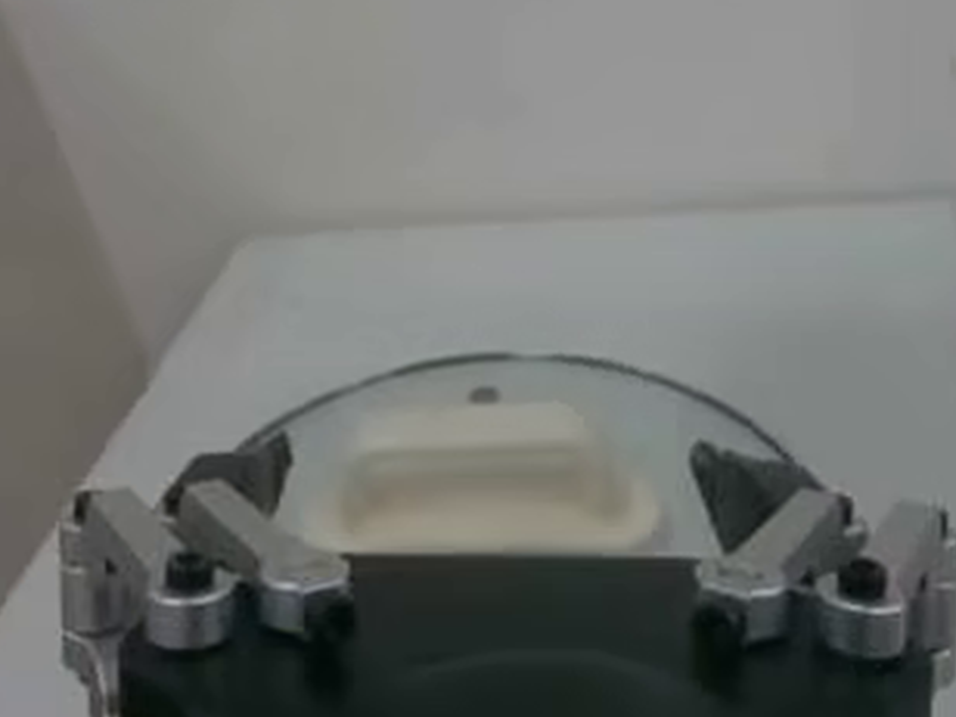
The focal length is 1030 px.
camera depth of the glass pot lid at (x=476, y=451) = 39.6 cm
